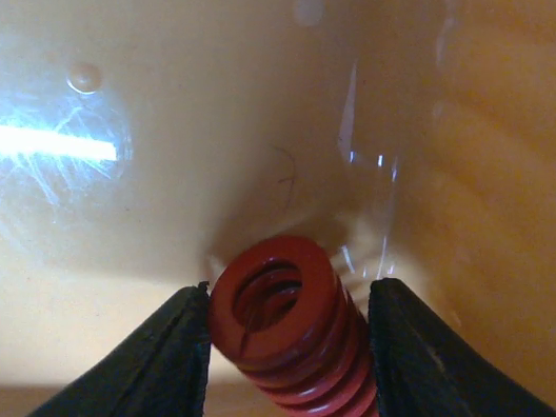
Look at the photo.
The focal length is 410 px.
Q1. Estimate how far the red spring at (284, 319) sits to the left or right of the gripper tips.
A1. Right by 0.1 centimeters

